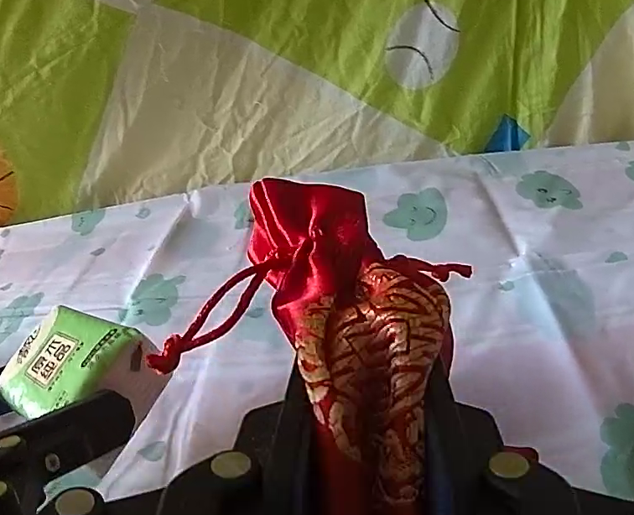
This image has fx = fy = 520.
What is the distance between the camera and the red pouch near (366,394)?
3.9in.
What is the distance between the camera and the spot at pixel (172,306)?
11.8in.
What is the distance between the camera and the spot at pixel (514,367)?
8.3in.
